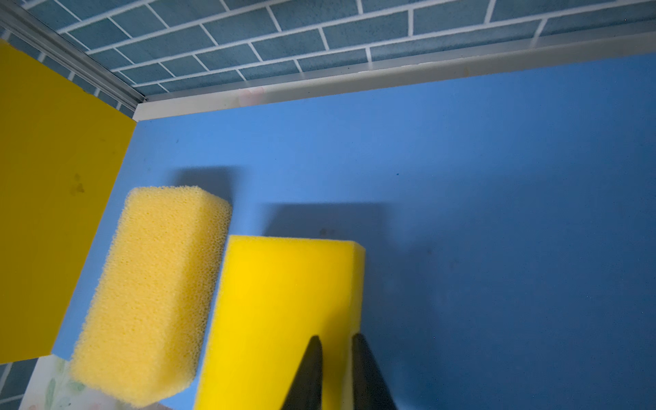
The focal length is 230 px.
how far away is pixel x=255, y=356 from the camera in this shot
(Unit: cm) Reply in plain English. In this image, the depth of pixel x=255, y=356 is roughly 10.3 centimeters.
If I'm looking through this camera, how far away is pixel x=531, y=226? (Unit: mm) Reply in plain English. Pixel x=531, y=226 is at a depth of 106 millimeters.
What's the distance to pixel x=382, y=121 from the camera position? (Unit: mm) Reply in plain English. From the viewpoint of this photo, pixel x=382, y=121 is 146 millimeters away.
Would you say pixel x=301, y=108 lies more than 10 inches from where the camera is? Nope
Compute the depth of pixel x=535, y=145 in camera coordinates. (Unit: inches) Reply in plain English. In camera coordinates, pixel x=535, y=145 has a depth of 4.5 inches.
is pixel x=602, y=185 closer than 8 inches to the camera Yep
